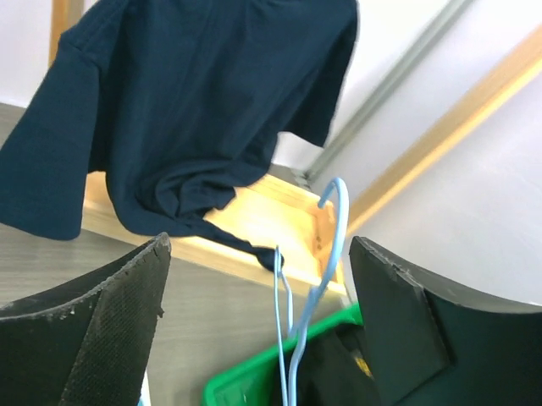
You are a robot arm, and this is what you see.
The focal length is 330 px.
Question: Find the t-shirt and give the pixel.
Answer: column 195, row 101

